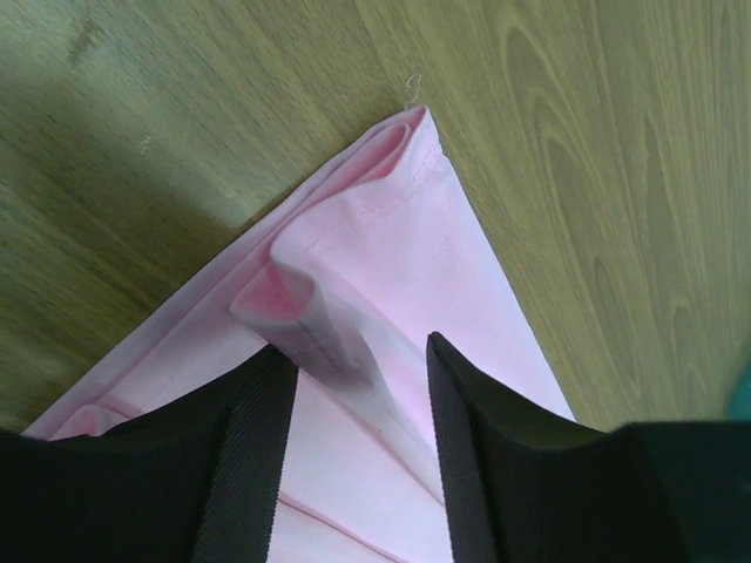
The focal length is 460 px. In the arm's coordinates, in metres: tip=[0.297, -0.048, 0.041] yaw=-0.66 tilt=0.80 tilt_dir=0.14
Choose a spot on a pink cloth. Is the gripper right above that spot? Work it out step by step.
Pink cloth: pixel (373, 258)
Going straight down, the gripper lands at: (327, 316)
Error right in the image ~ 0.024 m
Error up in the image ~ 0.016 m
Image right, in the arm's axes = (cos(yaw), sin(yaw)) = (cos(-0.66), sin(-0.66)) = (0.790, -0.613)
Image up, in the arm's axes = (-sin(yaw), cos(yaw)) = (0.613, 0.790)
Move = error right * image right + error up * image up = 0.024 * (0.790, -0.613) + 0.016 * (0.613, 0.790) = (0.029, -0.002) m
Goal = tip + move = (0.297, -0.048) + (0.029, -0.002) = (0.326, -0.050) m
Length of the move = sqrt(0.029**2 + (-0.002)**2) = 0.029 m
Lined up (within 0.02 m)? 0.029 >= 0.02, so no
